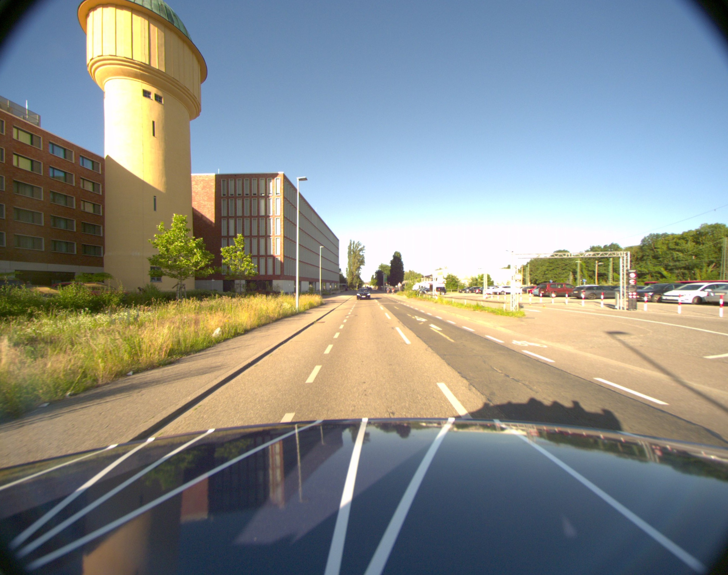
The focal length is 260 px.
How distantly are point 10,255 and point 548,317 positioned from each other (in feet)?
167

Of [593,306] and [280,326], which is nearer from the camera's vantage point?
[280,326]

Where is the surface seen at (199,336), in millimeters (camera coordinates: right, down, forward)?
(-4536, 1252, 7005)

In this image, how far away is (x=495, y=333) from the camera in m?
10.4

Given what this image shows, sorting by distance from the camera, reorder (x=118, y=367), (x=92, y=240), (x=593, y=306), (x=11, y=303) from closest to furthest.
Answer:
1. (x=118, y=367)
2. (x=11, y=303)
3. (x=593, y=306)
4. (x=92, y=240)

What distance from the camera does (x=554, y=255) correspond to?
49.5ft

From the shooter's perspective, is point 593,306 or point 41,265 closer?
point 593,306

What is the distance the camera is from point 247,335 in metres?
9.25

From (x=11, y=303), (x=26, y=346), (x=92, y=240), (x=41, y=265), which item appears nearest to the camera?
(x=26, y=346)

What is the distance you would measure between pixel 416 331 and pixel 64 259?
47.0 m

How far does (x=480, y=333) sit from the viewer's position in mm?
10026

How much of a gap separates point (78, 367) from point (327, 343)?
5359mm

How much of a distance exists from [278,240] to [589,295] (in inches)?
1683

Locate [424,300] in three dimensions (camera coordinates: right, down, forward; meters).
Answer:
(7.53, 1.28, 32.49)

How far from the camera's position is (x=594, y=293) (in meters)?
26.4

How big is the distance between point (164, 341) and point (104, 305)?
10904 mm

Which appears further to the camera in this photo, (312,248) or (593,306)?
(312,248)

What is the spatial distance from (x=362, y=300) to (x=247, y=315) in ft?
78.8

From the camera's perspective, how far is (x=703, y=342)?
779cm

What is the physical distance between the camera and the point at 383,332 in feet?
32.1

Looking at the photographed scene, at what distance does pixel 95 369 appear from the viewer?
4336 millimetres

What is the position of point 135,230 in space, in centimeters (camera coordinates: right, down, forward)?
(-2654, -696, 2953)

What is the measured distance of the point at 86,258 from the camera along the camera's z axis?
35.3 m
